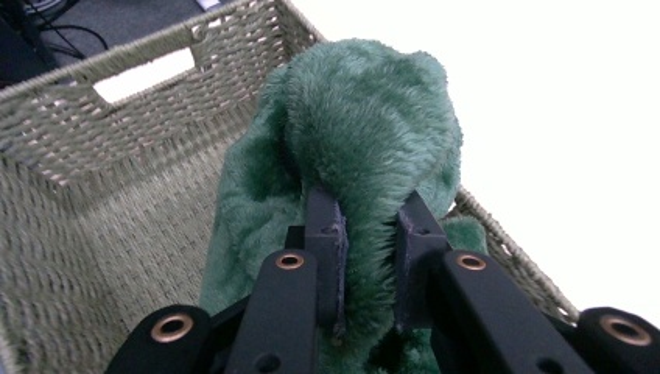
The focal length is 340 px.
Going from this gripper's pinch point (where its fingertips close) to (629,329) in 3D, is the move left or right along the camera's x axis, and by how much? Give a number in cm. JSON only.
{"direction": "right", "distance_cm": 4.1}

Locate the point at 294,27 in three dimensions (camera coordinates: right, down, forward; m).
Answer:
(-0.031, -0.139, 0.292)

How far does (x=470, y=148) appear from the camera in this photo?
1.209ft

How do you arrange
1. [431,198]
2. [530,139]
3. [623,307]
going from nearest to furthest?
[431,198] < [623,307] < [530,139]

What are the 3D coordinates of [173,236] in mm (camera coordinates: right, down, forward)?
(-146, 45, 313)

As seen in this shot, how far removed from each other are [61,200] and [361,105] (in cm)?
33.6

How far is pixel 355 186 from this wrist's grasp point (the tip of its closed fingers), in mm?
24

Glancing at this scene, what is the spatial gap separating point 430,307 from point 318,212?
0.115 ft

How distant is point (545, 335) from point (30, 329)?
0.816 feet

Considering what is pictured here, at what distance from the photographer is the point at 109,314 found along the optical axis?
0.274 m

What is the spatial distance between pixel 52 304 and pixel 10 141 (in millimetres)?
137

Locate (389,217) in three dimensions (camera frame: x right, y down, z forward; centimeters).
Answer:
(1.6, 0.8, 8.9)

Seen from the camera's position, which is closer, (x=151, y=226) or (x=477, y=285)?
(x=477, y=285)

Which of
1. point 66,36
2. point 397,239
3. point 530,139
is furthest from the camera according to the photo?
point 66,36

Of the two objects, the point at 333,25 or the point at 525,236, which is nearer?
the point at 525,236

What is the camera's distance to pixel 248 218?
119 millimetres

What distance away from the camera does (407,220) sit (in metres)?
0.084

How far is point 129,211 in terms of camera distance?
0.319 m

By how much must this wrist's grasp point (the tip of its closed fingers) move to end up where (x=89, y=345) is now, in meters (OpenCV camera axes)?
(-0.170, 0.098, 0.110)

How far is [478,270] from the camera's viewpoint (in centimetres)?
6.9

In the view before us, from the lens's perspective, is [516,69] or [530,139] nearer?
[530,139]

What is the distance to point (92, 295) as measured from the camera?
26.6 cm

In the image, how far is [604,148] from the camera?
0.378 meters

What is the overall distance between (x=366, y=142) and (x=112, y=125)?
0.976 feet

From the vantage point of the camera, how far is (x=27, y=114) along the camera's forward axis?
253mm

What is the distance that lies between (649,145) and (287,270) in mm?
493

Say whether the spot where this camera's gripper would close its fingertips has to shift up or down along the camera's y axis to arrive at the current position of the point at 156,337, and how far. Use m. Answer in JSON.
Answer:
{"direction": "down", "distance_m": 0.018}
